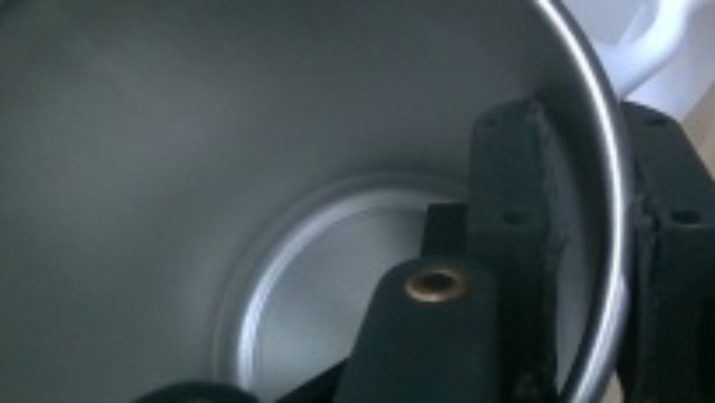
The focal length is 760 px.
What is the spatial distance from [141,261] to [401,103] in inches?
2.49

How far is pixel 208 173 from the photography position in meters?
0.174

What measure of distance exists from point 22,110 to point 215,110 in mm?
39

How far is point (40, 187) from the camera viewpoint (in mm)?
148

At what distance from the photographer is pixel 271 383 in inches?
6.97

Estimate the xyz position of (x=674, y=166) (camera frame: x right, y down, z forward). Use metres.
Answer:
(0.038, -0.004, 0.087)

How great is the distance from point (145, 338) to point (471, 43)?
9.1cm

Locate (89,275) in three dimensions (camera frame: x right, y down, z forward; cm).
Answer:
(-5.0, 1.3, 16.0)

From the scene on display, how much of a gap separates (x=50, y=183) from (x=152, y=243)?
0.029 metres

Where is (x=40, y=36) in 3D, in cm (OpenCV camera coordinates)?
(-5.2, -2.8, 13.6)

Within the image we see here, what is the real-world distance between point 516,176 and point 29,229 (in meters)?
0.096

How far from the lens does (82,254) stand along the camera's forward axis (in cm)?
15.8

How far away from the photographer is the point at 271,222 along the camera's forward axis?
182 mm

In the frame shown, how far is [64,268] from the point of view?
0.505ft

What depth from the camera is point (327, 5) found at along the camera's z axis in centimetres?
14.8

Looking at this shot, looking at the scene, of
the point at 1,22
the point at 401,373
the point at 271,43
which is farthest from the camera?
the point at 271,43

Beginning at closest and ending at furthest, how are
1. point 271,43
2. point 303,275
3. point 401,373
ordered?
point 401,373
point 271,43
point 303,275

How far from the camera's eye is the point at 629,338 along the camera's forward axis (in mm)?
83

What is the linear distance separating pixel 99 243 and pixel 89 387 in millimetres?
27

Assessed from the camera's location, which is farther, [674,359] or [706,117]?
[706,117]

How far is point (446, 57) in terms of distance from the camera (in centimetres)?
14.4

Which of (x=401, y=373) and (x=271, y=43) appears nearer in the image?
(x=401, y=373)

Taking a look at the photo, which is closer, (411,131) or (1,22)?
(1,22)
